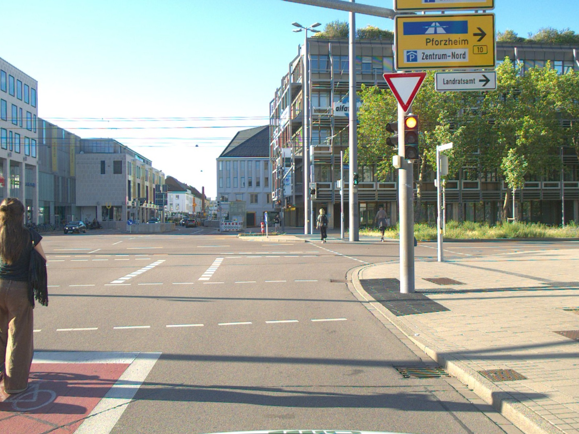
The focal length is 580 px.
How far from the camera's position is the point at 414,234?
1204 inches

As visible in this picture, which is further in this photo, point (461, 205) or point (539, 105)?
point (461, 205)

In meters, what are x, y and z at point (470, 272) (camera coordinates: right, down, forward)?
(4.47, 1.31, 14.52)

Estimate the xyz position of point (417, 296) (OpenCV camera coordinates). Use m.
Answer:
(2.37, 1.41, 10.85)

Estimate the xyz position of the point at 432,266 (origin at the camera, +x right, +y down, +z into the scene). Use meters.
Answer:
(4.05, 1.33, 16.61)

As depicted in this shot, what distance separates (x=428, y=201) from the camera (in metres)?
71.9

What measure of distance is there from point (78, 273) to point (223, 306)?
275 inches

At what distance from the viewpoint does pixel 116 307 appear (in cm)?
937

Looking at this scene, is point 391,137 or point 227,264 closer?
point 227,264

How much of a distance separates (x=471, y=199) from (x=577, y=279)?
57359 millimetres

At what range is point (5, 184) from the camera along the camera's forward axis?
74968mm

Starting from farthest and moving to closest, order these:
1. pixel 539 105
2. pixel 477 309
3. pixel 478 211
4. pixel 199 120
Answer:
pixel 478 211, pixel 539 105, pixel 199 120, pixel 477 309

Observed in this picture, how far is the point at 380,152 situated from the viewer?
198ft

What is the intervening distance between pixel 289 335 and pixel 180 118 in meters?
27.7

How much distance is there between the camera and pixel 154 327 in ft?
25.6

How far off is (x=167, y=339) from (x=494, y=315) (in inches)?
184

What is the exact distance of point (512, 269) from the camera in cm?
1515

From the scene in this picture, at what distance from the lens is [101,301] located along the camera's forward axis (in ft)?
33.0

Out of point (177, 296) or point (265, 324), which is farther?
point (177, 296)

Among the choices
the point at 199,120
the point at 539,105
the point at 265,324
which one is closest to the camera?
the point at 265,324

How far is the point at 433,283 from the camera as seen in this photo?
1271 centimetres

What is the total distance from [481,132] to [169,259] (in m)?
44.6

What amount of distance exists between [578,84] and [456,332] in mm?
61465
